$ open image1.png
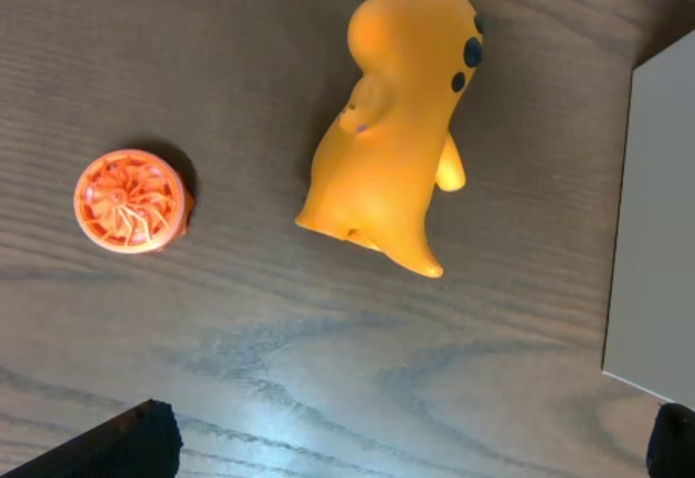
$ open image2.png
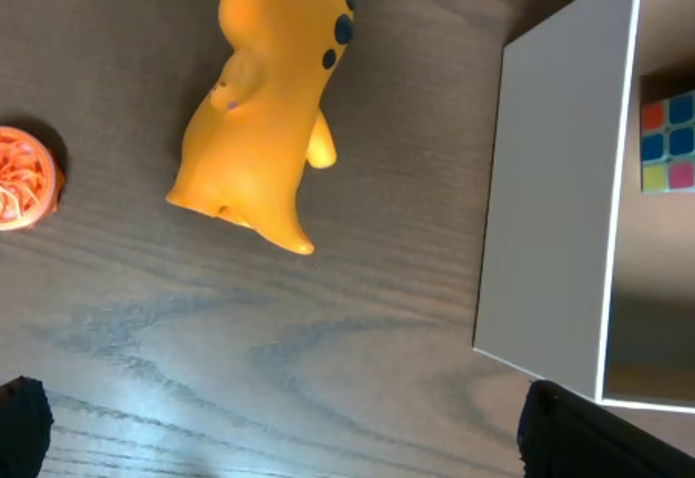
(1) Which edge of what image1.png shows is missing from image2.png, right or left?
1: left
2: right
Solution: 1: left
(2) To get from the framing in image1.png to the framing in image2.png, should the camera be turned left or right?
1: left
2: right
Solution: 2: right
